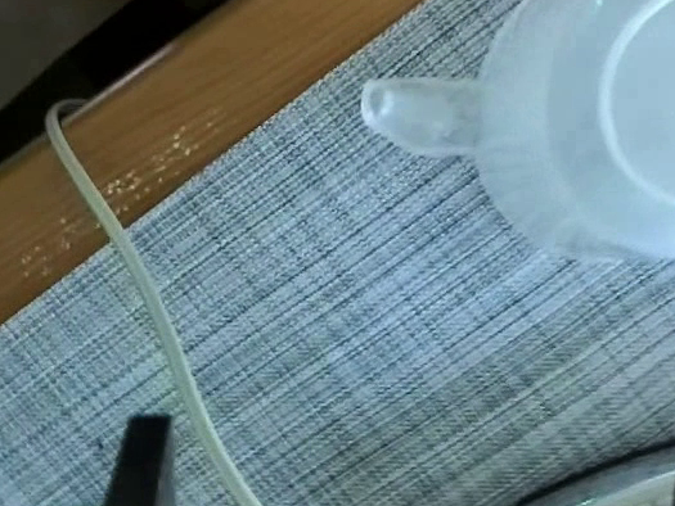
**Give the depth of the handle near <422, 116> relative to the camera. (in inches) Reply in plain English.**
Estimated at 16.8 inches.

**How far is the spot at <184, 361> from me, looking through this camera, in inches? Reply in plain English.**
Estimated at 17.1 inches.

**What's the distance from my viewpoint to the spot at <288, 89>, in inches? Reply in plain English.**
It's roughly 16.9 inches from the lens.

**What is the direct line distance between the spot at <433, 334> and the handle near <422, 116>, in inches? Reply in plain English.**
Roughly 3.9 inches in a straight line.

